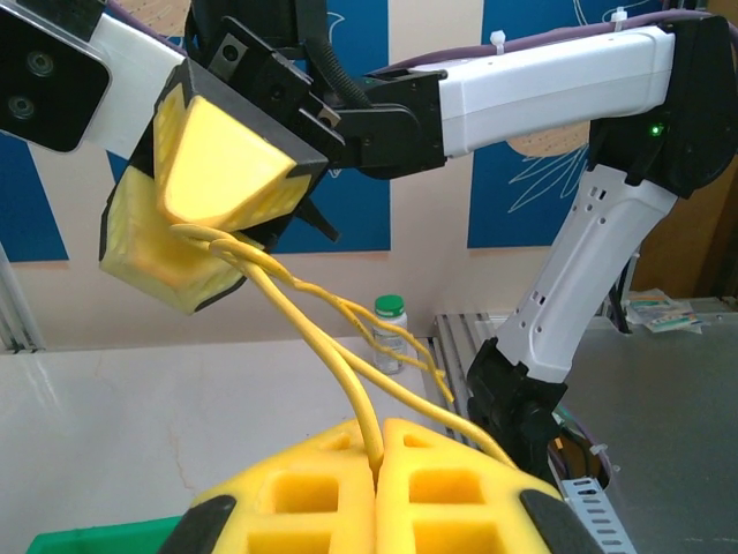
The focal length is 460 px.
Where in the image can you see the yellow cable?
(346, 381)

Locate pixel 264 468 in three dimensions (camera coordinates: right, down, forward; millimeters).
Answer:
(-17, 30, 71)

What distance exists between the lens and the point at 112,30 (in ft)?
0.550

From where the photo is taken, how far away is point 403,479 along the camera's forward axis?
0.221 feet

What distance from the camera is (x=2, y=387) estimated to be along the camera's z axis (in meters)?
0.649

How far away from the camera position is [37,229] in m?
0.713

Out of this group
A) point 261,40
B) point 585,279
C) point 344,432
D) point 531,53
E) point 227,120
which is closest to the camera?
point 344,432

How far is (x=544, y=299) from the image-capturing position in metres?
0.408

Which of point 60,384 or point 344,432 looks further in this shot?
point 60,384

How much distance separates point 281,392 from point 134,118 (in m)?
0.496

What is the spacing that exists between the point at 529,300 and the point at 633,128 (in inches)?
6.49

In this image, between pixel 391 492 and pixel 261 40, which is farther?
pixel 261 40

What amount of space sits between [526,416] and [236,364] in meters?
0.438

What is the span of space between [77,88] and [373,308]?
2.075 ft

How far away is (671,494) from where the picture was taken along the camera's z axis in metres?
0.469

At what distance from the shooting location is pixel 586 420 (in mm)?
561

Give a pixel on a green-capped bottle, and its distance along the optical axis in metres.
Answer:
[390, 306], 0.616 metres

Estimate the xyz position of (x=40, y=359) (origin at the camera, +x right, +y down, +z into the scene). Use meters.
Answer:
(-0.517, 0.131, 0.705)

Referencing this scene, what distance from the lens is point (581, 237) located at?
0.378 meters
